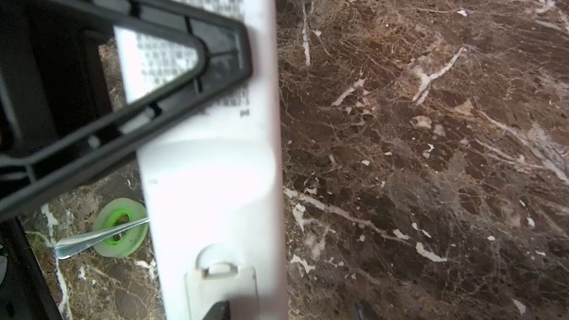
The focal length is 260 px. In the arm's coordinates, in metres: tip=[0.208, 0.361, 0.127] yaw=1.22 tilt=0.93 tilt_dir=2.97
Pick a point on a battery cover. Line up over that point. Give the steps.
Battery cover: pixel (224, 291)
Going straight down, the gripper lands at: (289, 314)
Offset right in the picture: about -0.020 m
Offset up in the picture: about 0.008 m
Picture right, in the arm's axes = (cos(yaw), sin(yaw)) = (cos(1.22), sin(1.22)) = (0.344, 0.939)
Picture up, in the arm's axes = (-sin(yaw), cos(yaw)) = (-0.939, 0.344)
Move = offset right * picture right + offset up * picture up = -0.020 * (0.344, 0.939) + 0.008 * (-0.939, 0.344) = (-0.014, -0.016) m
Goal = tip + move = (0.208, 0.361) + (-0.014, -0.016) = (0.194, 0.345) m
Distance to move = sqrt((-0.014)^2 + (-0.016)^2) = 0.021 m
Lined up to begin with (within 0.02 m)? 0.021 >= 0.02, so no
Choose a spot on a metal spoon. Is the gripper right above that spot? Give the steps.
Metal spoon: pixel (92, 239)
Going straight down, the gripper lands at: (289, 314)
Offset right in the picture: about -0.201 m
Offset up in the picture: about 0.052 m
Picture right, in the arm's axes = (cos(yaw), sin(yaw)) = (cos(1.22), sin(1.22)) = (0.344, 0.939)
Picture up, in the arm's axes = (-sin(yaw), cos(yaw)) = (-0.939, 0.344)
Move = offset right * picture right + offset up * picture up = -0.201 * (0.344, 0.939) + 0.052 * (-0.939, 0.344) = (-0.118, -0.171) m
Goal = tip + move = (0.208, 0.361) + (-0.118, -0.171) = (0.090, 0.190) m
Distance to move = sqrt((-0.118)^2 + (-0.171)^2) = 0.208 m
Lined up (within 0.02 m)? 0.208 >= 0.02, so no
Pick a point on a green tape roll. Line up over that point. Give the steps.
Green tape roll: pixel (134, 238)
Going straight down, the gripper lands at: (289, 314)
Offset right in the picture: about -0.168 m
Offset up in the picture: about 0.054 m
Picture right, in the arm's axes = (cos(yaw), sin(yaw)) = (cos(1.22), sin(1.22)) = (0.344, 0.939)
Picture up, in the arm's axes = (-sin(yaw), cos(yaw)) = (-0.939, 0.344)
Move = offset right * picture right + offset up * picture up = -0.168 * (0.344, 0.939) + 0.054 * (-0.939, 0.344) = (-0.108, -0.139) m
Goal = tip + move = (0.208, 0.361) + (-0.108, -0.139) = (0.100, 0.222) m
Distance to move = sqrt((-0.108)^2 + (-0.139)^2) = 0.176 m
Lined up to begin with (within 0.02 m)? 0.176 >= 0.02, so no
